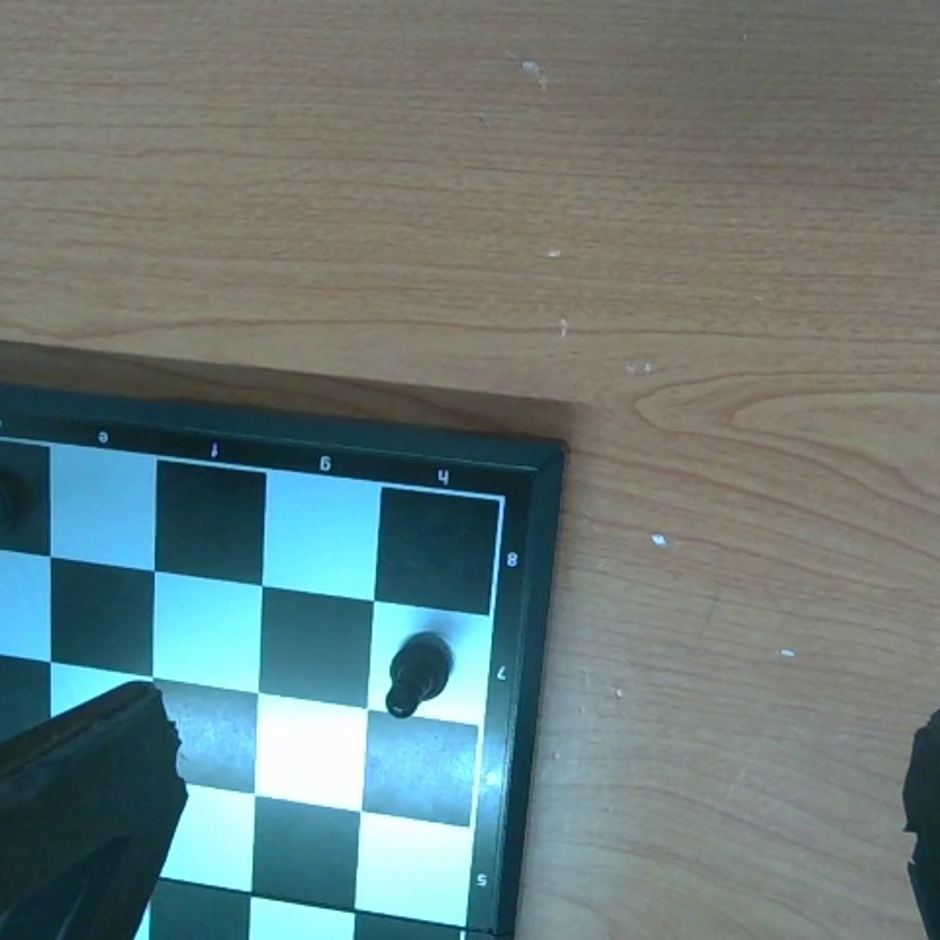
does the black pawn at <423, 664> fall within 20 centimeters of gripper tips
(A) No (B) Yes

B

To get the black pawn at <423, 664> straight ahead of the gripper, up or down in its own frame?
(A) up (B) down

B

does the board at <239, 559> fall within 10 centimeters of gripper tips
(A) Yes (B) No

B

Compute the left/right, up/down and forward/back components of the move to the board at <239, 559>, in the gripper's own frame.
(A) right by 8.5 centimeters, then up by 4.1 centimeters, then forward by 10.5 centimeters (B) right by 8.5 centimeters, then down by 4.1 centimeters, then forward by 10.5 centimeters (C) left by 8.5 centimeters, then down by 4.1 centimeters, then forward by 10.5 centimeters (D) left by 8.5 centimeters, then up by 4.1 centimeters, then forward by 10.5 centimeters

C

